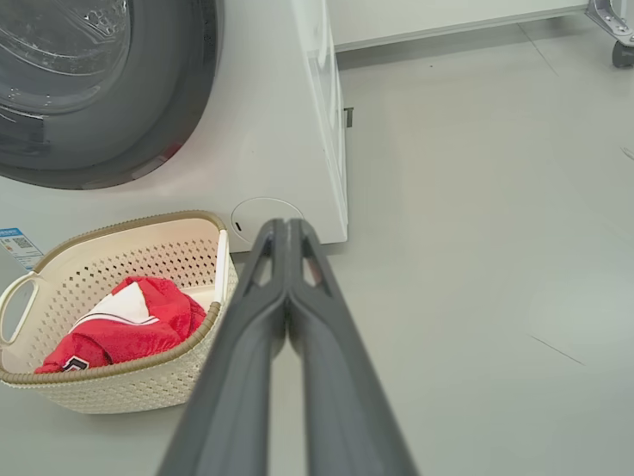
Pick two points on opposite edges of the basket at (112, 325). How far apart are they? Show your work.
Real span ≈ 24.3 cm
Opposite edges: (95, 230), (128, 411)
Span in pixels = √((128 - 95)² + (411 - 230)²) = 184 px
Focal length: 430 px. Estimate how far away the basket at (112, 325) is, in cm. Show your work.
Distance from the camera = focal length × real span / span in pixels = 430 × 24.3 / 184 = 56.8 cm
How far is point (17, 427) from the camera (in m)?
0.559
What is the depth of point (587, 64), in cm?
85.9
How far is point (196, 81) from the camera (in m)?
0.414
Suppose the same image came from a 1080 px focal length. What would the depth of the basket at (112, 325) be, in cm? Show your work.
Distance from the camera = focal length × real span / span in pixels = 1080 × 24.3 / 184 = 142.6 cm
